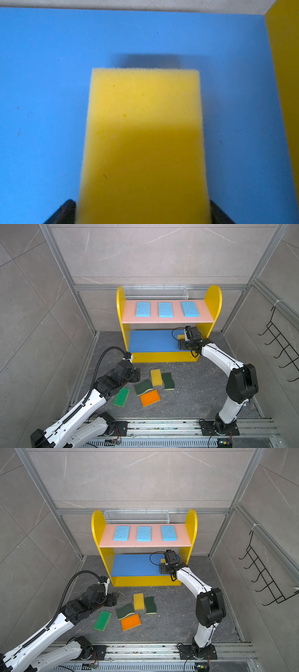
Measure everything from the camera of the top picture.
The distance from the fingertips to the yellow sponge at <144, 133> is 1.6 inches.
